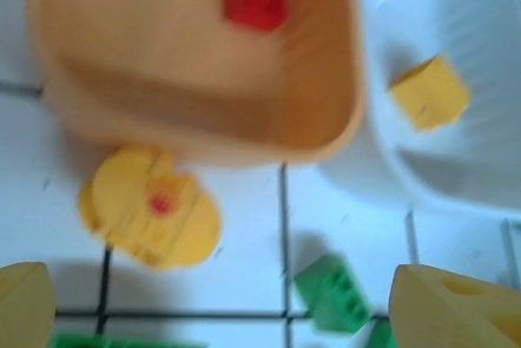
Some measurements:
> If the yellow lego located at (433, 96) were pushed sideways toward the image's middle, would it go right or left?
left
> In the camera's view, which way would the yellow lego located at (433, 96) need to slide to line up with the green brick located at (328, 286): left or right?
left
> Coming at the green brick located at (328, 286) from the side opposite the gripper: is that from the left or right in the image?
right
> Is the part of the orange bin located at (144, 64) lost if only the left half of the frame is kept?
no
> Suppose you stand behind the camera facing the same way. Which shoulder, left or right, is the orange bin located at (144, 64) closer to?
left
